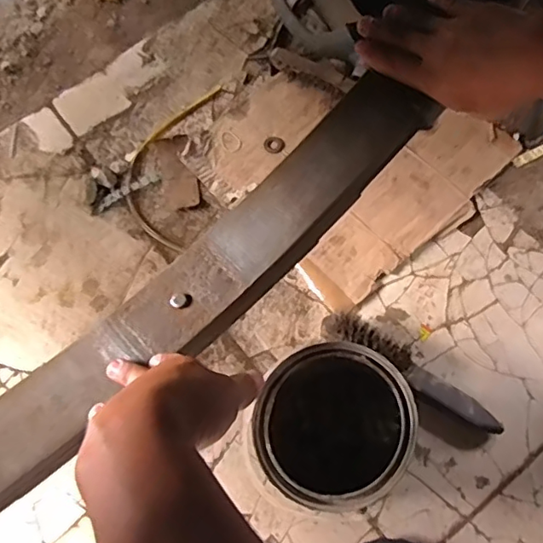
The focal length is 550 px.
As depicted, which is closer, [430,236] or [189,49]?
[430,236]

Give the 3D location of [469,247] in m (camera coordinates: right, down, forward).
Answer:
(0.264, -0.032, 0.704)

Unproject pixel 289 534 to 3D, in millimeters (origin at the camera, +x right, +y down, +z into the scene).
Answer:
(23, 294, 619)

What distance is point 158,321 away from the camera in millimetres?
456

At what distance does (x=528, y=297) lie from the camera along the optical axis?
0.66 m

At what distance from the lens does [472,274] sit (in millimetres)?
690

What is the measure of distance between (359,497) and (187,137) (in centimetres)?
53.4

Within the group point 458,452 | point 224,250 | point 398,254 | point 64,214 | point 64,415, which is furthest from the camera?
point 64,214

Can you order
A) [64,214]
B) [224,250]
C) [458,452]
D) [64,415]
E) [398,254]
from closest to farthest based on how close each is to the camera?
[64,415], [224,250], [458,452], [398,254], [64,214]

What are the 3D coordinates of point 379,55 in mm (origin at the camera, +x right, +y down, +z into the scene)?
(92, -181, 455)

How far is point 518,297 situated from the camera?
2.171 feet

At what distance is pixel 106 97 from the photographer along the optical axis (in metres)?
0.86

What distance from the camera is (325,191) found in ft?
1.55

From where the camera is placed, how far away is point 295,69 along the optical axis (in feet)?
2.63

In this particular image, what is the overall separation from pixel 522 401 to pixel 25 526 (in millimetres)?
607

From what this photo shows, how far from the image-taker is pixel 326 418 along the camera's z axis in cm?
60.6

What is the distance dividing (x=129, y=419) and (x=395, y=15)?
38.8cm

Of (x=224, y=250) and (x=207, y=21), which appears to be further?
(x=207, y=21)

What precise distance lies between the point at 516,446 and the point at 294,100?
0.55 m

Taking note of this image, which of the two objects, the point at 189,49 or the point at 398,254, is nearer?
the point at 398,254

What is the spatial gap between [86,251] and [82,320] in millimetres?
96

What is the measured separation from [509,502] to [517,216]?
1.192 ft

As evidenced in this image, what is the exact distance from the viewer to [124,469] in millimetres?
250
